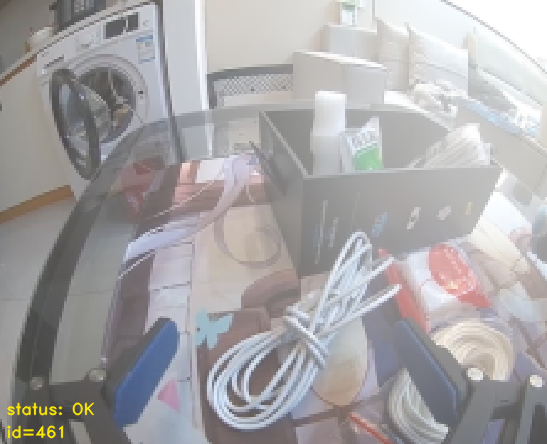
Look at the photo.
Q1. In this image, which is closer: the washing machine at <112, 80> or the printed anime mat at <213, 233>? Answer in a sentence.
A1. That's the printed anime mat.

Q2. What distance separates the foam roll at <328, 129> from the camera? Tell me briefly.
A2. About 18.3 cm from the camera.

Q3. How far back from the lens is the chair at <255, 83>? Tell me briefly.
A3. About 140.8 cm.

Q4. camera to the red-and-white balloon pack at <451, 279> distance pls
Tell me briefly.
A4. 12.7 cm.

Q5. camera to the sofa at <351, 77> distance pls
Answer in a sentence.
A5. The depth is 77.8 cm.

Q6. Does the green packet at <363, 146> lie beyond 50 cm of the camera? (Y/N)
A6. N

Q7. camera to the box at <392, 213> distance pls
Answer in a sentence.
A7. It's about 14.4 cm away.

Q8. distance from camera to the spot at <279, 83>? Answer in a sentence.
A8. That's 143.0 cm.

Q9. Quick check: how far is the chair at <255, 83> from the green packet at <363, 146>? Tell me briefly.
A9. Just about 144.6 cm.

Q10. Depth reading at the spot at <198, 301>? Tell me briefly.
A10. Depth: 15.1 cm.

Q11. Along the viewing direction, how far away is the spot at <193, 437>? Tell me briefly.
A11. 8.6 cm.

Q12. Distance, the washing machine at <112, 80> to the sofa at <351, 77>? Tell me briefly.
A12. Best guess: 93.2 cm.

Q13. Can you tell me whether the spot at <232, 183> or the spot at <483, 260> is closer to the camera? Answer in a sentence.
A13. The spot at <483, 260> is in front.

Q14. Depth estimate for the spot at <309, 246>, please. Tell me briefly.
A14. Approximately 14.4 cm.

